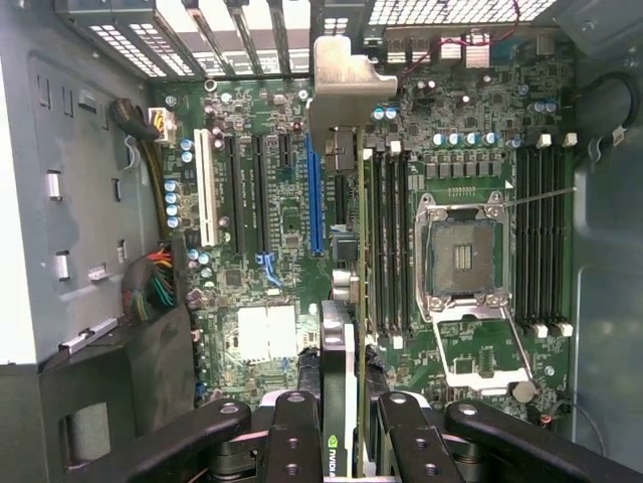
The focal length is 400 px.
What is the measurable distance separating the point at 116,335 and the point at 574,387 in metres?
0.348

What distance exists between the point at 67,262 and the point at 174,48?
0.459 feet

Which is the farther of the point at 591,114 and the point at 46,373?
the point at 591,114

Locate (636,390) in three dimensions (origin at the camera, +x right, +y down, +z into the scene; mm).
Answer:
(213, 98, 264)

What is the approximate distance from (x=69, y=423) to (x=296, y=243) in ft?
0.601

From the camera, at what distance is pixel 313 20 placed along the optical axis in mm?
206

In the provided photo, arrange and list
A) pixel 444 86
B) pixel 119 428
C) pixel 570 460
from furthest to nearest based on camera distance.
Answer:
pixel 444 86
pixel 119 428
pixel 570 460

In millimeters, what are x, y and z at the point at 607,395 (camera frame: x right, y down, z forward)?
(213, 111, 291)

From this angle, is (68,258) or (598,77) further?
(598,77)

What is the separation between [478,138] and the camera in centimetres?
30.6

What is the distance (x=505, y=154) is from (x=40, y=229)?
30.9cm

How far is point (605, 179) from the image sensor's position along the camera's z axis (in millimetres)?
285

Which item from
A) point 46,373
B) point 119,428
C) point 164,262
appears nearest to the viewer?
point 46,373

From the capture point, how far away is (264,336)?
314mm

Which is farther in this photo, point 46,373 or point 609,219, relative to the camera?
point 609,219

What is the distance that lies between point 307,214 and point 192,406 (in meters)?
0.168

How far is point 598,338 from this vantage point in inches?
11.69

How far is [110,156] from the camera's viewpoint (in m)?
0.239

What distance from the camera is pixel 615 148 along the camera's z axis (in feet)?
0.897

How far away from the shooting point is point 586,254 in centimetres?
30.6

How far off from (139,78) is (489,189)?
10.88 inches

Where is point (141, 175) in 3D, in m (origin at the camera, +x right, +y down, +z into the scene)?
(-0.129, -0.051, 0.283)

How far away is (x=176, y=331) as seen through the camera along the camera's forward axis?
0.264 meters
